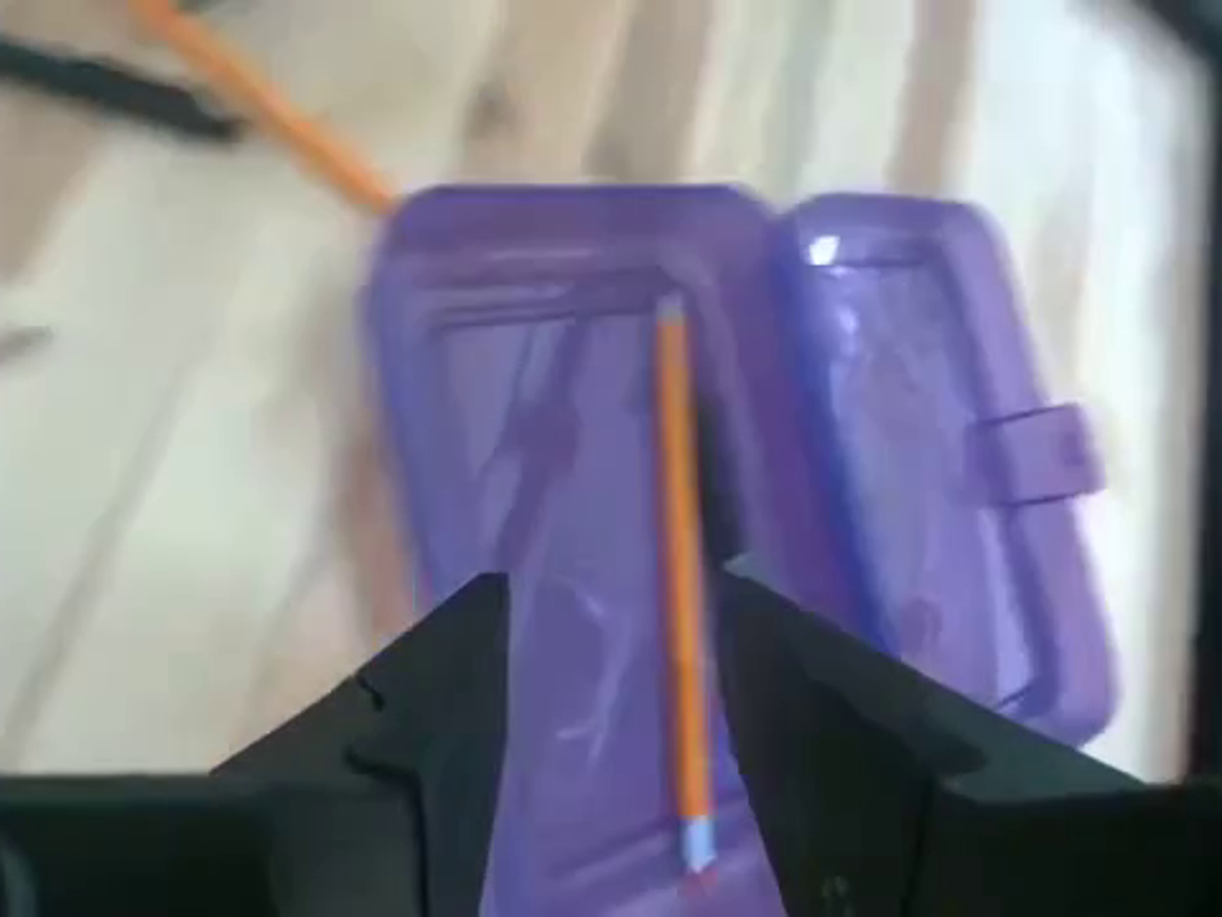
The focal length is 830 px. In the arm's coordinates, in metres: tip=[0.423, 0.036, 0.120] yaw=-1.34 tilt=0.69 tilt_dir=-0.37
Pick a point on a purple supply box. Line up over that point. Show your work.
Purple supply box: at (961, 462)
Spot straight below the gripper: (372, 615)
Error right in the image ≈ 0.247 m
Error up in the image ≈ 0.064 m
Image right, in the arm's axes = (cos(yaw), sin(yaw)) = (cos(-1.34), sin(-1.34)) = (0.229, -0.973)
Image up, in the arm's axes = (-sin(yaw), cos(yaw)) = (0.973, 0.229)
Move = error right × image right + error up × image up = 0.247 × (0.229, -0.973) + 0.064 × (0.973, 0.229) = (0.119, -0.226) m
New position = tip + move = (0.423, 0.036) + (0.119, -0.226) = (0.542, -0.190) m
Length of the move = √(0.119² + (-0.226)²) = 0.255 m
Lined up to begin with (within 0.02 m)? 0.255 ≥ 0.02, so no
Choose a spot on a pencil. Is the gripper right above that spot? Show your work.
Pencil: at (683, 559)
Spot straight below the gripper: (372, 615)
Error right in the image ≈ 0.099 m
Error up in the image ≈ 0.018 m
Image right, in the arm's axes = (cos(yaw), sin(yaw)) = (cos(-1.34), sin(-1.34)) = (0.229, -0.973)
Image up, in the arm's axes = (-sin(yaw), cos(yaw)) = (0.973, 0.229)
Move = error right × image right + error up × image up = 0.099 × (0.229, -0.973) + 0.018 × (0.973, 0.229) = (0.040, -0.092) m
New position = tip + move = (0.423, 0.036) + (0.040, -0.092) = (0.463, -0.056) m
Length of the move = √(0.040² + (-0.092)²) = 0.100 m
Lined up (within 0.02 m)? 0.100 ≥ 0.02, so no
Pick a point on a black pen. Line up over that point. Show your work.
Black pen: at (90, 80)
Spot straight below the gripper: (372, 615)
Error right in the image ≈ -0.082 m
Error up in the image ≈ 0.136 m
Image right, in the arm's axes = (cos(yaw), sin(yaw)) = (cos(-1.34), sin(-1.34)) = (0.229, -0.973)
Image up, in the arm's axes = (-sin(yaw), cos(yaw)) = (0.973, 0.229)
Move = error right × image right + error up × image up = -0.082 × (0.229, -0.973) + 0.136 × (0.973, 0.229) = (0.114, 0.111) m
New position = tip + move = (0.423, 0.036) + (0.114, 0.111) = (0.537, 0.147) m
Length of the move = √(0.114² + 0.111²) = 0.159 m
Lined up to begin with (within 0.02 m)? 0.159 ≥ 0.02, so no
